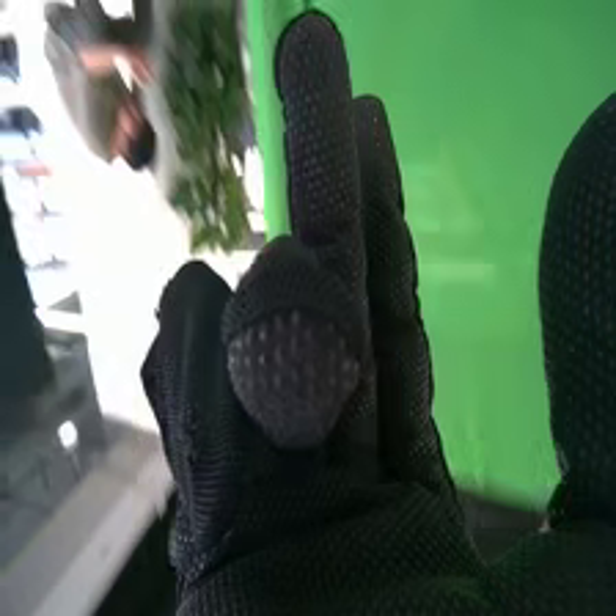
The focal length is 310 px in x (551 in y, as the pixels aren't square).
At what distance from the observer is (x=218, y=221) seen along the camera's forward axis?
9.392 feet

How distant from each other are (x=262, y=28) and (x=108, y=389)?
286.9 cm

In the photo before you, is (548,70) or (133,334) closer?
(548,70)

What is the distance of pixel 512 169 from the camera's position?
99.0 cm

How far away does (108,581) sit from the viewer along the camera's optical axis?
2.18 m

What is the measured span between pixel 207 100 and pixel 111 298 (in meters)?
1.39

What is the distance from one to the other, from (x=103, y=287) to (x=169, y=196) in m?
0.82

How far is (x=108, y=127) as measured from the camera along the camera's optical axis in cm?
180.9

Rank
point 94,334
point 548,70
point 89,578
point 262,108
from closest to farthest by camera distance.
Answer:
point 548,70 → point 262,108 → point 89,578 → point 94,334

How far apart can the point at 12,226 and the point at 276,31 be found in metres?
0.90

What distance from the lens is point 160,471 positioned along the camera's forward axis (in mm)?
2779

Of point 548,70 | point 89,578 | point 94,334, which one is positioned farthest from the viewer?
point 94,334

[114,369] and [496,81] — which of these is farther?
[114,369]

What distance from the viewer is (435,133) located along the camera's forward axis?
1060 mm

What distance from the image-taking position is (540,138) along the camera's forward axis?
946 millimetres

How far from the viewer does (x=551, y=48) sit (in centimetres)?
89.4

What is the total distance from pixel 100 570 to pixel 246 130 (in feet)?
7.27

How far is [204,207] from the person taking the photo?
110.57 inches

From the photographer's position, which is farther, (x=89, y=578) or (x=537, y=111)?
(x=89, y=578)

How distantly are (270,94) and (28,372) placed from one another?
3.002 feet

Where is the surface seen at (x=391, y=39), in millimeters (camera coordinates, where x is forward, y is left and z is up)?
(1071, -280, 519)

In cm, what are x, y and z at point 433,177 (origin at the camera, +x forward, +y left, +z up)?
(108.1, -42.6, 25.2)

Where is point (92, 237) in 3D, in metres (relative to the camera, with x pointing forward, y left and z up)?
(2.781, 1.976, 0.345)
